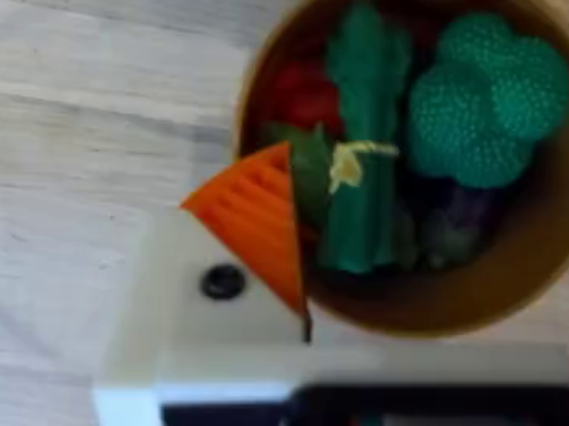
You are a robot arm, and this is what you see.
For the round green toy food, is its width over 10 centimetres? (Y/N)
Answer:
N
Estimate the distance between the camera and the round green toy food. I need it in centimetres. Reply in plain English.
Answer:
Its depth is about 21.1 centimetres.
